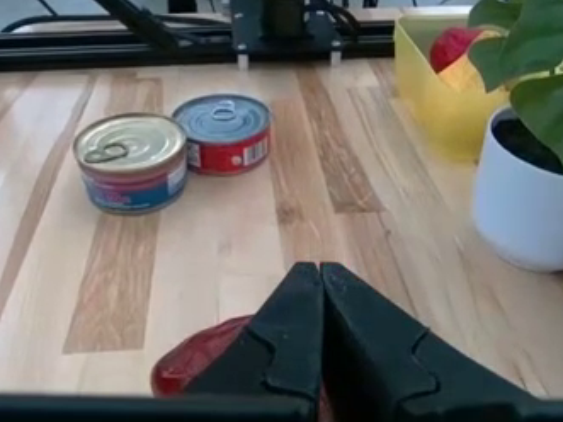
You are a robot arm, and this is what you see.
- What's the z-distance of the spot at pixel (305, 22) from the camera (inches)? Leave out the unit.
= 25.2
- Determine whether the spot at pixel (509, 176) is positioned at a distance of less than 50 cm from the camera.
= yes
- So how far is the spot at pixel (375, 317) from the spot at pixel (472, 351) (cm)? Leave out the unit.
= 26.9
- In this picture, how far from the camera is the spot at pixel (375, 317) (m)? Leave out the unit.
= 0.080
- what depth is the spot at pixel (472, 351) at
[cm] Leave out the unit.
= 32.3
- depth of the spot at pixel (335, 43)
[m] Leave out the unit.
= 0.631
